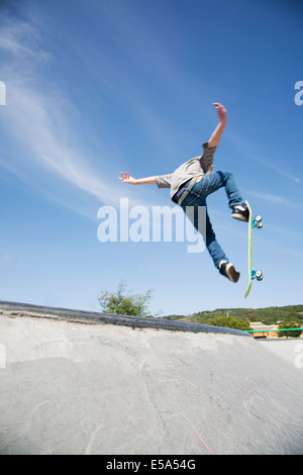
Q1. From where this photo was taken, how far away is the blue jeans at pixel x=200, y=200, in centimeters?
A1. 279 cm

